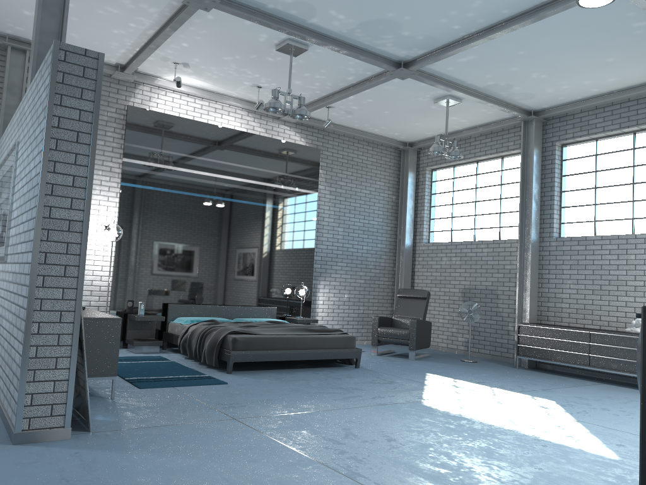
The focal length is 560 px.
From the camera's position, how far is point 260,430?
4.00 metres

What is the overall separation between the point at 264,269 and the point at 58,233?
584cm

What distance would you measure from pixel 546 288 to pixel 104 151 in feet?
22.7

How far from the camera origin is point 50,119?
3.51 m

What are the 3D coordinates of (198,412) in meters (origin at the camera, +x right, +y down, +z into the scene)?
(-0.99, 1.34, 4.44)

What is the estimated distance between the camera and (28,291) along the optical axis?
3.48 m

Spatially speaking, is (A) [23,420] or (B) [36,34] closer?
(A) [23,420]

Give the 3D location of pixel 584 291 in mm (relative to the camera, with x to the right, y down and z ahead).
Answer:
(3806, 712, 8142)

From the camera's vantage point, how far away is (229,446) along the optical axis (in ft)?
11.7

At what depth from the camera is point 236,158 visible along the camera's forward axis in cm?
906

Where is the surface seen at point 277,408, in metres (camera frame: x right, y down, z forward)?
(-0.39, 1.40, 4.74)

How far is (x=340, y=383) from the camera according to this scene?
618cm

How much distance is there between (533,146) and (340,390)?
5.26 meters

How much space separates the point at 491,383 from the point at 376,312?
417cm

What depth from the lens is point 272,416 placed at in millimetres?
4438

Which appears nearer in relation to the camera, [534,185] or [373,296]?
[534,185]

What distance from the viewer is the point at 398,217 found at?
1114cm

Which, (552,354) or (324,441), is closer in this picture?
(324,441)

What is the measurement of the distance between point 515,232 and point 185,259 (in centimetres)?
543

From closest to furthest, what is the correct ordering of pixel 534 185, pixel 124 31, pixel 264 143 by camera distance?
pixel 124 31, pixel 534 185, pixel 264 143

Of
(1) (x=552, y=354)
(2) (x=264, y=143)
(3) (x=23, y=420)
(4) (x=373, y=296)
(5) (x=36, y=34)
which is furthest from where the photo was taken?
(4) (x=373, y=296)

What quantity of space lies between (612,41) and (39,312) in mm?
6399

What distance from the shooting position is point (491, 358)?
936 cm
